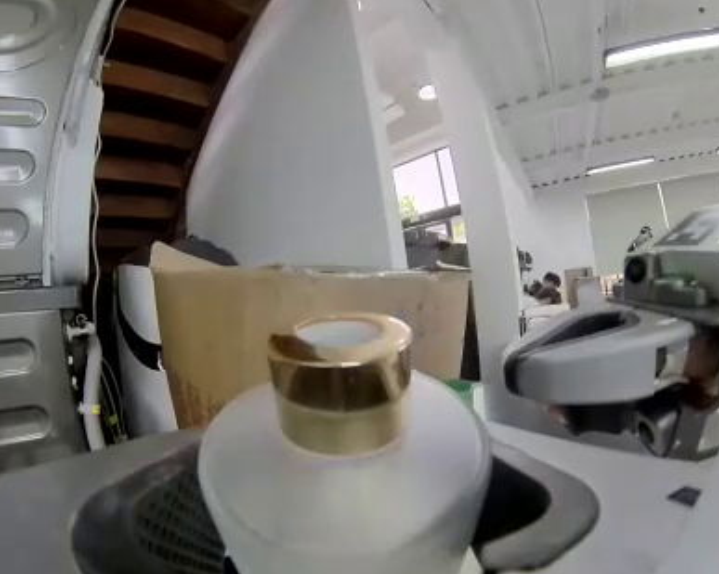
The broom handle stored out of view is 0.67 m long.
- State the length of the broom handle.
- 0.67 m
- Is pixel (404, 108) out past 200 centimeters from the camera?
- yes
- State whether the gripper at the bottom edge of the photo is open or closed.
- The gripper is open, with its fingers apart on either side of a rounded object.
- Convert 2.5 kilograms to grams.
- 2500 grams
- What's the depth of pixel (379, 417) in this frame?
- 6.4 centimeters
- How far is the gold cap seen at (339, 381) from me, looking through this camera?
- 6.2 centimeters
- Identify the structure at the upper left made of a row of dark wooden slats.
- It is a wooden staircase seen from below.
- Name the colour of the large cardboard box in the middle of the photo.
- Light brown
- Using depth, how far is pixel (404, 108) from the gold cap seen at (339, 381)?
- 324.0 centimeters
